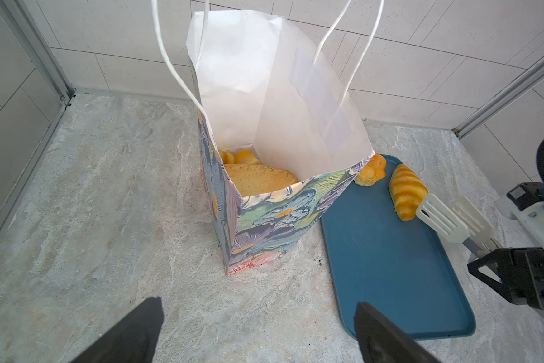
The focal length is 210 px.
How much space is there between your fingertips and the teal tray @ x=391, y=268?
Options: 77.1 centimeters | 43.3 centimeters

43.3 centimeters

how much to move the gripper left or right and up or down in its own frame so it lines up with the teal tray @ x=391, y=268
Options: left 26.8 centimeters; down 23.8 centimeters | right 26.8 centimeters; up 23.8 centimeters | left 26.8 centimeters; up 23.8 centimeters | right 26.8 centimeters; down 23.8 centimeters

right 26.8 centimeters; down 23.8 centimeters

